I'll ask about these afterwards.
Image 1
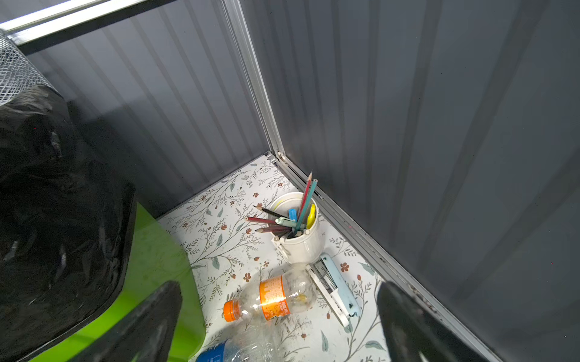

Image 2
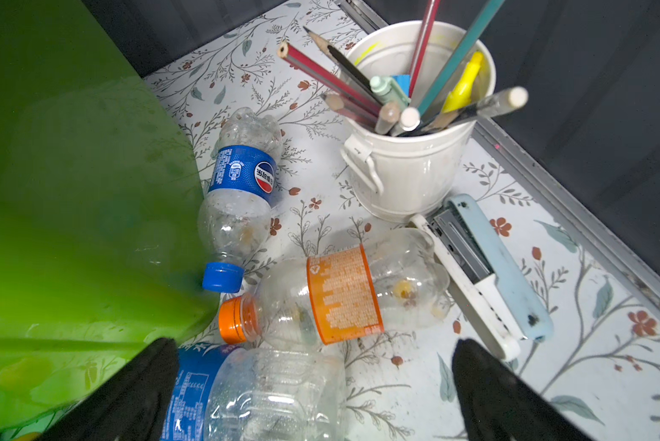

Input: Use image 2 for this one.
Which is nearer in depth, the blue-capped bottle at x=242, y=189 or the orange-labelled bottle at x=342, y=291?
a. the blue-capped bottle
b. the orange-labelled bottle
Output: b.
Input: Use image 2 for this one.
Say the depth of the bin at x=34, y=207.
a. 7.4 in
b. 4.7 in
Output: b.
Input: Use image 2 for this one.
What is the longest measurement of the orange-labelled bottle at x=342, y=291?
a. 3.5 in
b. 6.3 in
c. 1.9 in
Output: b.
